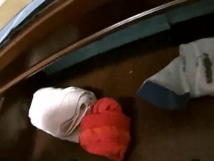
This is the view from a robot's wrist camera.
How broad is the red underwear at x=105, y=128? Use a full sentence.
The red underwear at x=105, y=128 is roughly 2.3 inches across.

